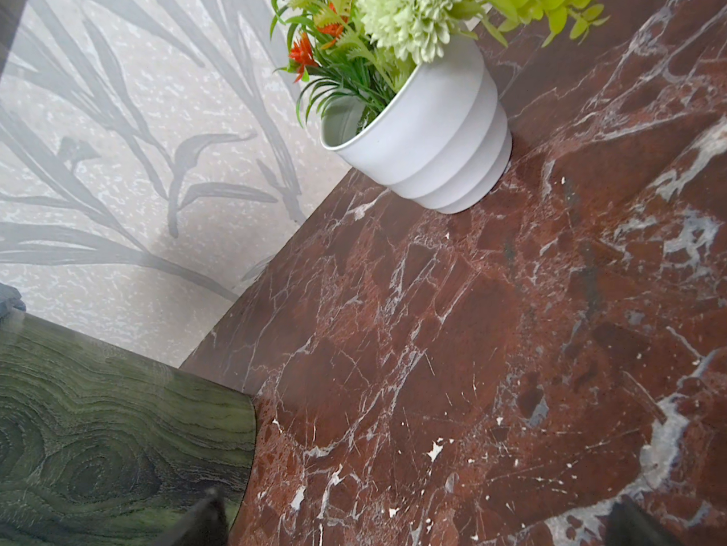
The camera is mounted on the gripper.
What's the z-distance of the spot at (566, 342) from the camera?
(a) 6.4 cm
(b) 20.8 cm
(c) 3.6 cm
(d) 11.5 cm
-> (b) 20.8 cm
whether the spot at (94, 270) is farther from the viewer than the spot at (609, 100)
(a) No
(b) Yes
-> (b) Yes
Which is nearer in depth, the spot at (709, 473) or the spot at (349, 233)?
(a) the spot at (709, 473)
(b) the spot at (349, 233)
-> (a) the spot at (709, 473)
